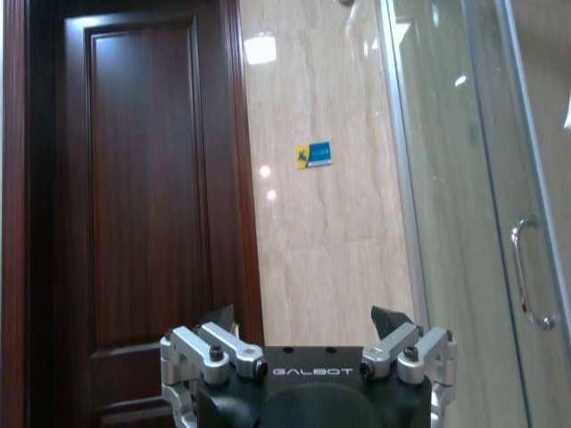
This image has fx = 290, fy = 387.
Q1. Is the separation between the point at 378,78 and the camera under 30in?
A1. no

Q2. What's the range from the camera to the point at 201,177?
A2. 110.8cm

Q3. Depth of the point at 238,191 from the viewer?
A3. 98.9cm

